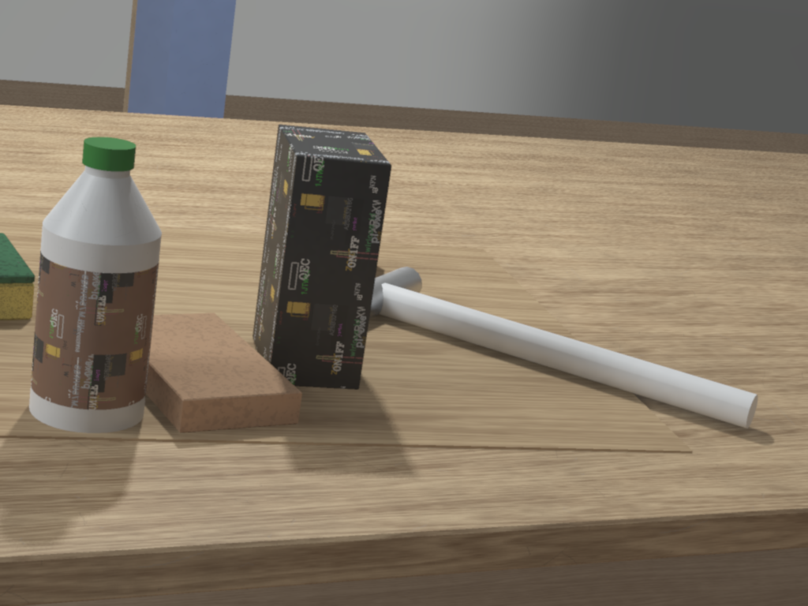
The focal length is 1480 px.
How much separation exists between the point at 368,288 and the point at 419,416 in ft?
0.30

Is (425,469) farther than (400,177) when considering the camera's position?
No

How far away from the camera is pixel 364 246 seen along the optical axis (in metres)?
0.97

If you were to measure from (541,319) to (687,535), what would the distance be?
348mm

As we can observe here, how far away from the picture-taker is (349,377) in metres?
1.00

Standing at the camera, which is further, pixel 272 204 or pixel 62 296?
pixel 272 204

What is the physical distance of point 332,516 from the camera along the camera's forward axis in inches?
32.46

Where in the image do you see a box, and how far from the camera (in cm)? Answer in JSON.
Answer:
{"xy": [215, 377], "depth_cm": 93.0}

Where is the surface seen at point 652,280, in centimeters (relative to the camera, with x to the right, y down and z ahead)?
(23.3, -2.1, 138.4)

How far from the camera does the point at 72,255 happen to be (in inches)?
33.24

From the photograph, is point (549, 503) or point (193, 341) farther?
point (193, 341)

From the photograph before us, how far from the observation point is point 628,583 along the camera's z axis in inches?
93.19

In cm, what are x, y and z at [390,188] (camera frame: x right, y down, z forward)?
(-1.4, -12.1, 157.6)

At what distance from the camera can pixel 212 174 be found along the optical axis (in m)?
1.52

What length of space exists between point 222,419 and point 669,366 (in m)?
0.40

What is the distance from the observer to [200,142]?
165.3cm

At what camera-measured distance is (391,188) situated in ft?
5.18

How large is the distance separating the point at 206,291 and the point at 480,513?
0.38m
